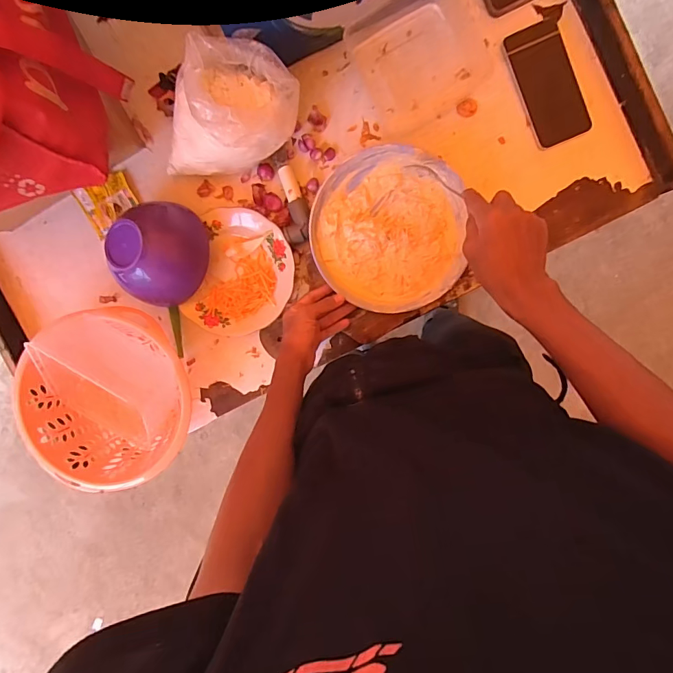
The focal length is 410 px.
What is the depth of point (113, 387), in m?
0.561
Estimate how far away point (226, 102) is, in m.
0.484
